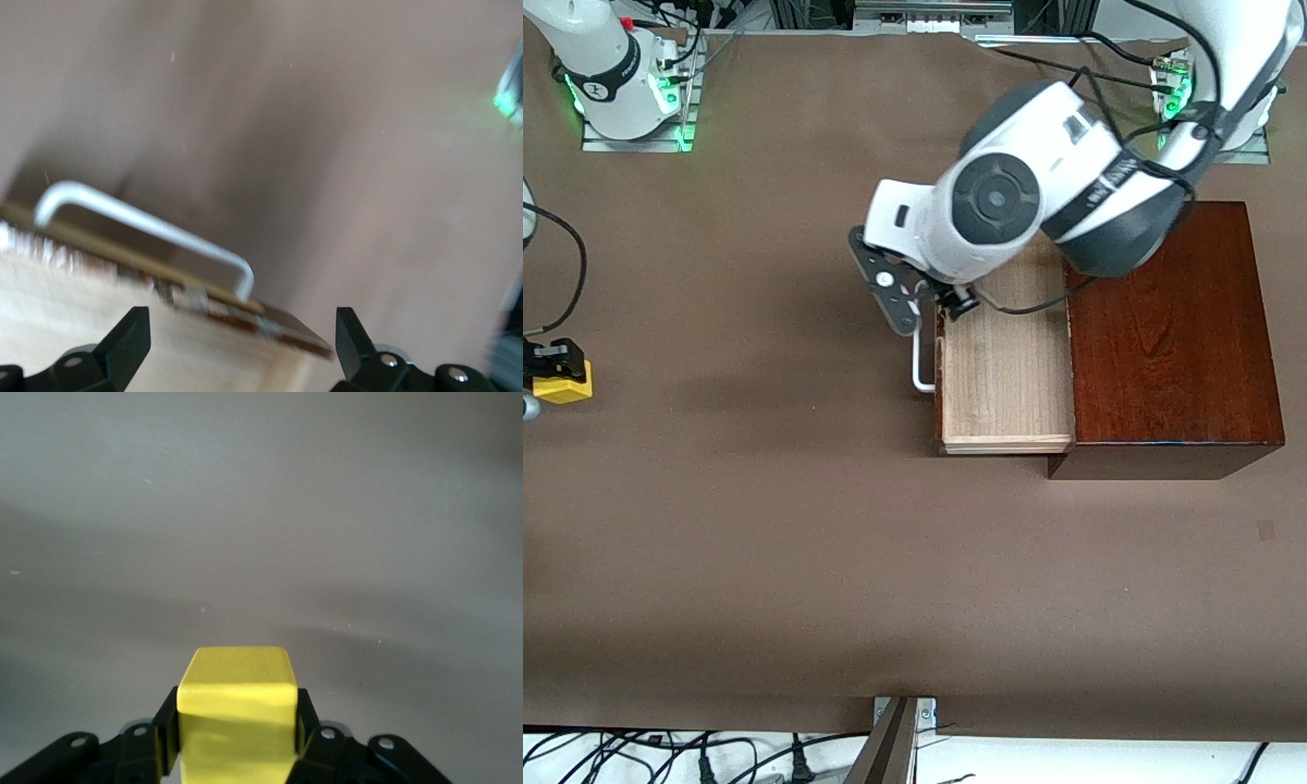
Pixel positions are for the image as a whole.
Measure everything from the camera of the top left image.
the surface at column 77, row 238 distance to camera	9.1 inches
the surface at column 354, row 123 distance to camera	18.0 inches
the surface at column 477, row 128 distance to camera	21.6 inches
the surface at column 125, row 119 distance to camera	13.8 inches
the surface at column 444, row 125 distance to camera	20.5 inches
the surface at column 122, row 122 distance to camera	13.8 inches
